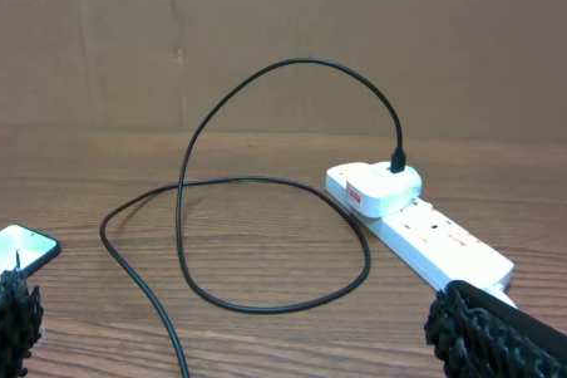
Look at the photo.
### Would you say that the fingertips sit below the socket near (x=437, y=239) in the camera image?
Yes

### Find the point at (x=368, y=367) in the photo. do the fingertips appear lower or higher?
Higher

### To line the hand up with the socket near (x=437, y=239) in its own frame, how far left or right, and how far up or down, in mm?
Right: 167 millimetres, down: 147 millimetres

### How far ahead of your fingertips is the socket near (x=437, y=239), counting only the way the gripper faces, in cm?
Approximately 22.1 centimetres

